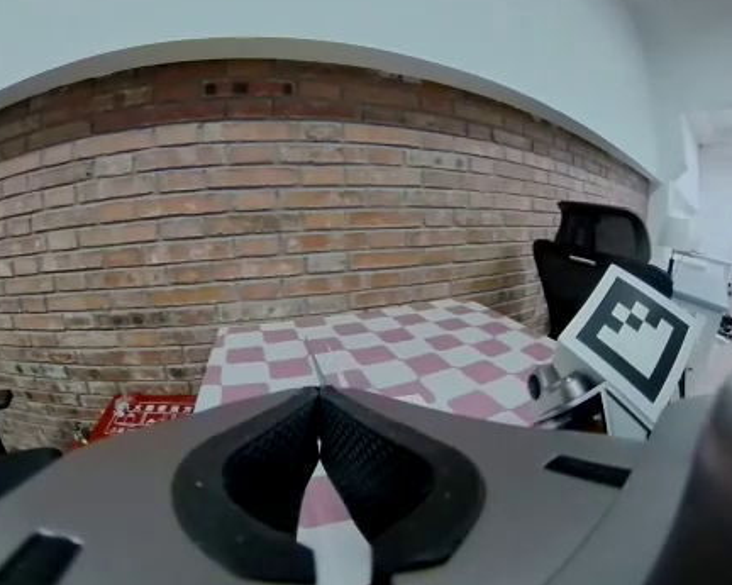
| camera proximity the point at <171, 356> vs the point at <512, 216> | the point at <171, 356> |
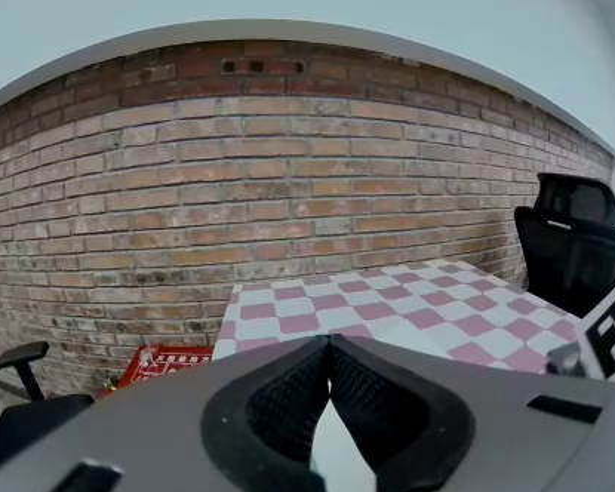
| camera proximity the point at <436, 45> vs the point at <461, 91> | the point at <436, 45> |
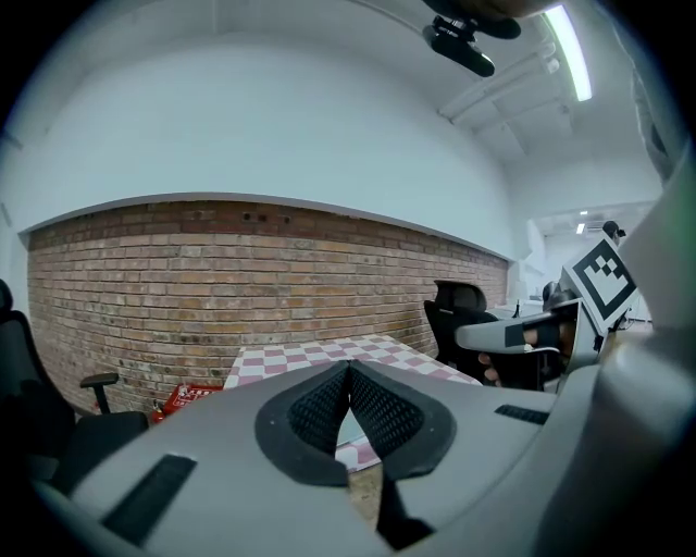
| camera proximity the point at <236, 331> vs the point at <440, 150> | the point at <236, 331> |
